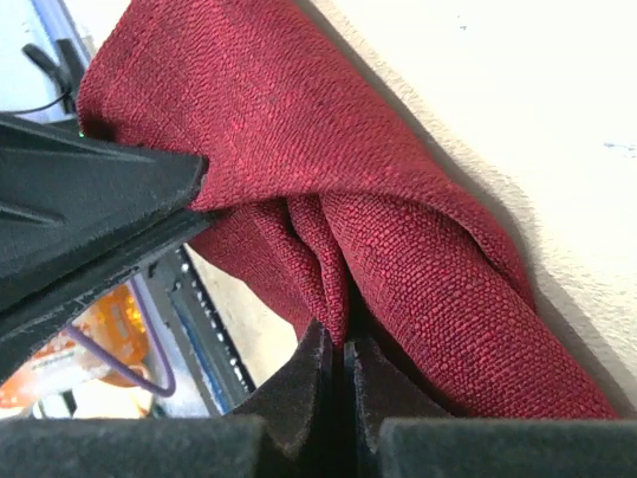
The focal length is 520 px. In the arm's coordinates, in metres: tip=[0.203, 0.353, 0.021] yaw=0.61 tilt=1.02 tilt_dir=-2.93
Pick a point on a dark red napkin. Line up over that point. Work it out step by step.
Dark red napkin: at (222, 82)
Spot straight below the gripper: (363, 316)
Offset right in the picture ≈ -0.021 m
Offset up in the picture ≈ 0.066 m
Picture right, in the arm's axes = (cos(yaw), sin(yaw)) = (cos(0.61), sin(0.61)) = (0.820, 0.573)
Picture up, in the arm's axes = (-sin(yaw), cos(yaw)) = (-0.573, 0.820)
Move = offset right * picture right + offset up * picture up = -0.021 * (0.820, 0.573) + 0.066 * (-0.573, 0.820) = (-0.055, 0.042) m
New position = tip + move = (0.203, 0.353) + (-0.055, 0.042) = (0.148, 0.395) m
Distance to move = sqrt((-0.055)^2 + 0.042^2) = 0.069 m
Lined up before moving (within 0.02 m)? 0.069 >= 0.02, so no
